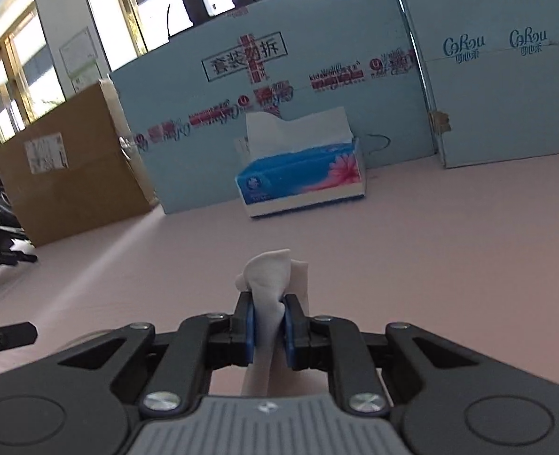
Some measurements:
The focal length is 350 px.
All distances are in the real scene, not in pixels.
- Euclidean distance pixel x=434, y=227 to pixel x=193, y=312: 9.3 in
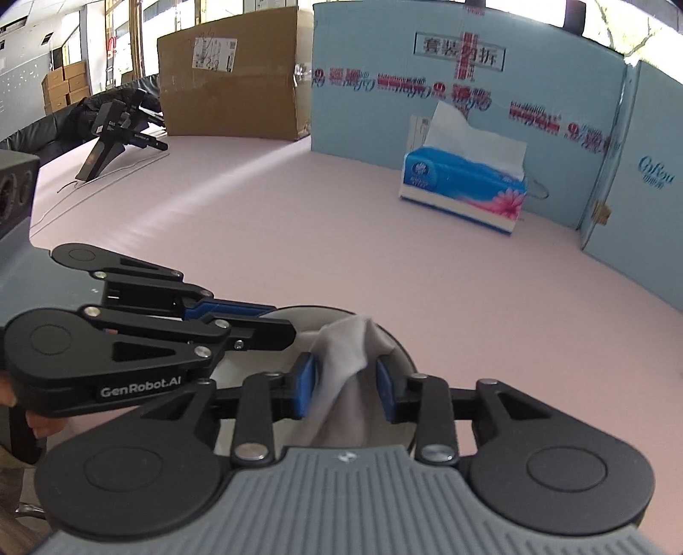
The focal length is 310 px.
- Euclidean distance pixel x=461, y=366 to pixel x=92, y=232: 18.6 in
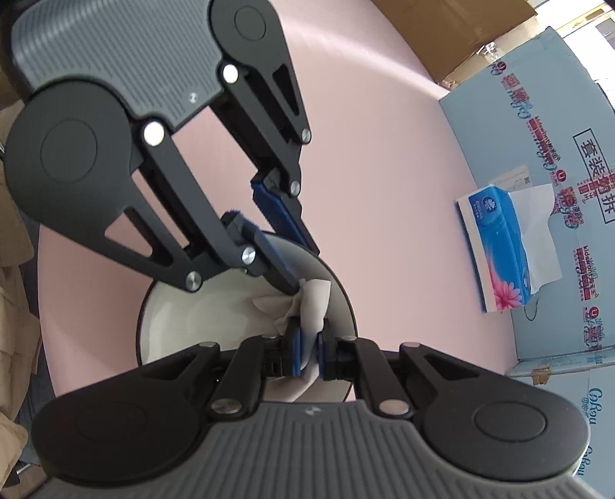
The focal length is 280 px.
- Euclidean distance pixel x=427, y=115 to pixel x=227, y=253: 15.9 in
